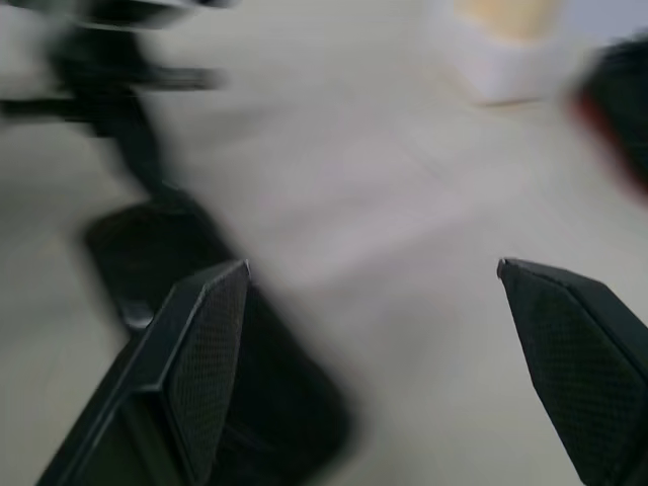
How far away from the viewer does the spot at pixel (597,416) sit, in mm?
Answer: roughly 64 mm
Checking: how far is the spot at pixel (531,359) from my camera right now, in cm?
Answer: roughly 8.7 cm
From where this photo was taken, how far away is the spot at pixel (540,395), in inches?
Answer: roughly 3.3 in
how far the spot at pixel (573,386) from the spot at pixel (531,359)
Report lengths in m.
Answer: roughly 0.016 m
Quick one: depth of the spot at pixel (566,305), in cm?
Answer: roughly 7.3 cm
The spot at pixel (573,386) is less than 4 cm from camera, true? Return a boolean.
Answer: false
